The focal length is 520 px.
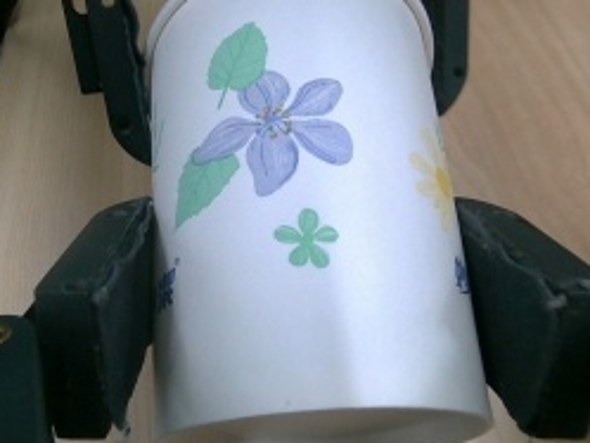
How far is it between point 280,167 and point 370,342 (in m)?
0.03

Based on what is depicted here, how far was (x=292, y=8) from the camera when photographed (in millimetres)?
87

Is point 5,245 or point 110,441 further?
point 5,245

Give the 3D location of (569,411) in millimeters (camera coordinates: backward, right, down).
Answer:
(-73, 37, 26)

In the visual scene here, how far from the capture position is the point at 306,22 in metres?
0.09

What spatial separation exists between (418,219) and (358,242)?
1.2cm

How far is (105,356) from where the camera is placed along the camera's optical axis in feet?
0.22

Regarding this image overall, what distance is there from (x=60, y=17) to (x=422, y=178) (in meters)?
0.34

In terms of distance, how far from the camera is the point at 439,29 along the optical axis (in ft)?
0.45

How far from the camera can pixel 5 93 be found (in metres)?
0.30

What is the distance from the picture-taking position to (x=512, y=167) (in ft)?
0.86

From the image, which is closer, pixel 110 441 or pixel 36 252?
pixel 110 441

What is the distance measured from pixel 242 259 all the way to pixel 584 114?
0.879ft

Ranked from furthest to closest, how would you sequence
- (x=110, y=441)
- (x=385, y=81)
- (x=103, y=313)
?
(x=110, y=441)
(x=385, y=81)
(x=103, y=313)

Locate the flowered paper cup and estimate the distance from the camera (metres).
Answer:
(309, 219), 0.075 metres

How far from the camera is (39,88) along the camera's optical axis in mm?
298

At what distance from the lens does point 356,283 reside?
0.237ft

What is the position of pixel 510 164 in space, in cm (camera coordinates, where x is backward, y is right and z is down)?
(-26.3, 10.6, -2.9)
